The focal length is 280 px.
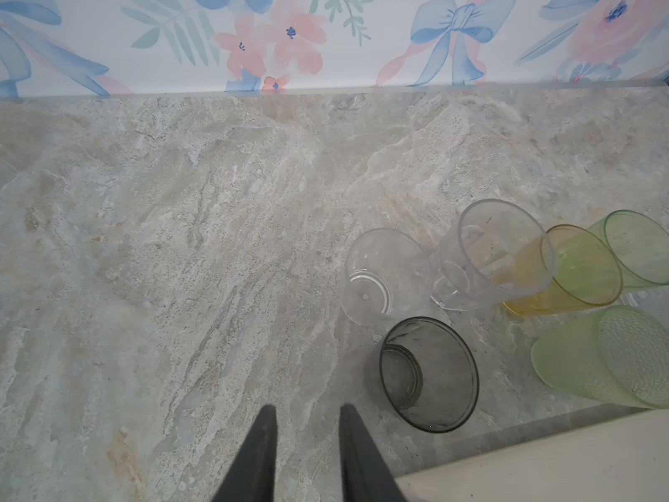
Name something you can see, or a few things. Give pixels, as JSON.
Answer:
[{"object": "smoky grey glass", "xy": [428, 373]}]

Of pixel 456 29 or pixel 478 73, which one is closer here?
pixel 456 29

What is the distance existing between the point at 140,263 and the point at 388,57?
43.3cm

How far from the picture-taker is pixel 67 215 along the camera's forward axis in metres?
0.28

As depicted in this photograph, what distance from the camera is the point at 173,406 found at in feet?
0.77

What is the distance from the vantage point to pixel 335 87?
1.464 feet

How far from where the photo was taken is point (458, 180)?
15.73 inches

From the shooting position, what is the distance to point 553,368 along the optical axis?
11.21 inches

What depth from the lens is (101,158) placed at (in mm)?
319

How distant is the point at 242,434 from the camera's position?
23.7 centimetres

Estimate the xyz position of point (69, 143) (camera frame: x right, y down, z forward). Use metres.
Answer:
(-0.324, -0.123, 0.320)

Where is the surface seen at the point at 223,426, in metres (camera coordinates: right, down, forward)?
(-0.098, 0.144, 0.237)

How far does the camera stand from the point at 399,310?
307 millimetres

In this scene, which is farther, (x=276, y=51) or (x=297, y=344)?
(x=276, y=51)

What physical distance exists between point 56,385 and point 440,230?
1.376 feet

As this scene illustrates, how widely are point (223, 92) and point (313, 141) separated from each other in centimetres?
15.6

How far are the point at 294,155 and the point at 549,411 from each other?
0.38 metres

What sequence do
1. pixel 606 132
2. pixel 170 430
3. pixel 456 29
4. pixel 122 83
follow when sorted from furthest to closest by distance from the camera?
pixel 606 132
pixel 456 29
pixel 122 83
pixel 170 430
